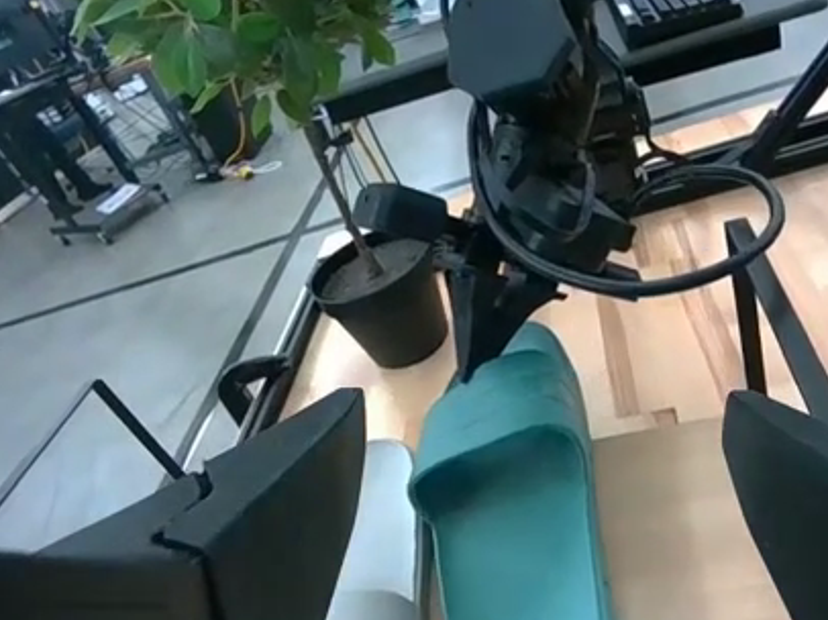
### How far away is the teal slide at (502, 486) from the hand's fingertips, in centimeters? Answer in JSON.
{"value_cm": 27.8}

